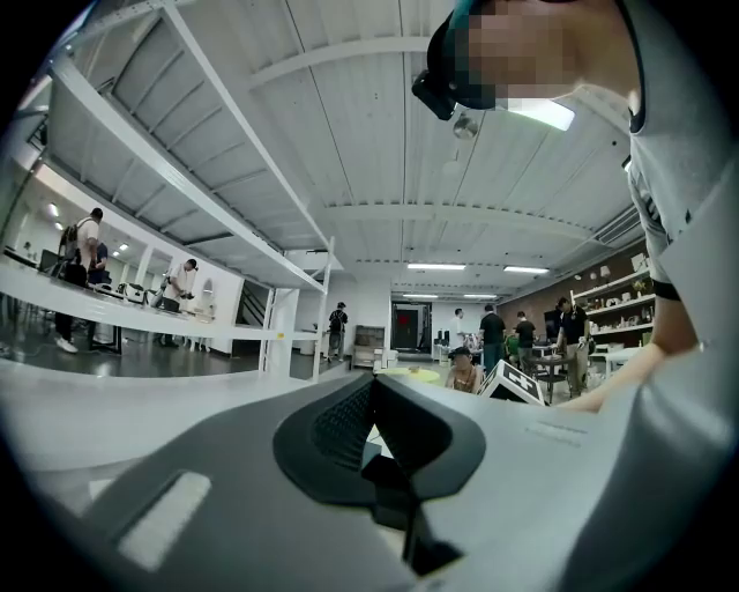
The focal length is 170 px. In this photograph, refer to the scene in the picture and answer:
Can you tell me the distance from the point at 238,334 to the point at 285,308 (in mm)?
1063

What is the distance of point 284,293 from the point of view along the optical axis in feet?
5.335

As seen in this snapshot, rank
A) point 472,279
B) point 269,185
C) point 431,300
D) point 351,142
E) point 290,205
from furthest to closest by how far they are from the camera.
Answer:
point 431,300, point 472,279, point 351,142, point 290,205, point 269,185

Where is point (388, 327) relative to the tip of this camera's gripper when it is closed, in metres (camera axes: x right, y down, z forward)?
(0.510, 0.985, 4.662)

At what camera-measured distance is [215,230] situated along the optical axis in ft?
2.020

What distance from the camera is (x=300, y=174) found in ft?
5.629

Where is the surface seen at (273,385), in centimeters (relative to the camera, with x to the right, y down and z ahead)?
(-71.1, 69.8, 108.8)

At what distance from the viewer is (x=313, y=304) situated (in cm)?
504.3

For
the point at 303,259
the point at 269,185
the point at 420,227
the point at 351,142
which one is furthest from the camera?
the point at 420,227

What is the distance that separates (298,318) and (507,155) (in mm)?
5686

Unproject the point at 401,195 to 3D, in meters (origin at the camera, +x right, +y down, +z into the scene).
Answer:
(0.416, -1.263, 2.134)

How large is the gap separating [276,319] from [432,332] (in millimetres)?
4567

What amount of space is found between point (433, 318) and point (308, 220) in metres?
4.819

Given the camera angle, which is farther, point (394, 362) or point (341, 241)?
point (394, 362)

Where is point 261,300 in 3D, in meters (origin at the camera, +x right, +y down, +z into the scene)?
(-2.970, 0.258, 4.314)

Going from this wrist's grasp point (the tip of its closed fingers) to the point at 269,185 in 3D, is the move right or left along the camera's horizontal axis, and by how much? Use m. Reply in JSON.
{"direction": "left", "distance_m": 0.598}

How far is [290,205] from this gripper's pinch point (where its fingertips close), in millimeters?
1230

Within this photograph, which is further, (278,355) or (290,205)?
(278,355)

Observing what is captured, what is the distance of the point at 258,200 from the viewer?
0.977m

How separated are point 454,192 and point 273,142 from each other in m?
2.136

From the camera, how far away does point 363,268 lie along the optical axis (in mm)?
4555

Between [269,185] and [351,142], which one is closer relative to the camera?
[269,185]

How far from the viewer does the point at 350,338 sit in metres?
4.735

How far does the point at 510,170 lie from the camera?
143.2 centimetres

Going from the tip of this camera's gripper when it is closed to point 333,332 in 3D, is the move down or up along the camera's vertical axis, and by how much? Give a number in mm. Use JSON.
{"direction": "down", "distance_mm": 962}

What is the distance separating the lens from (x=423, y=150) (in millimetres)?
1473

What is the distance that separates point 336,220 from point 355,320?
3043 millimetres
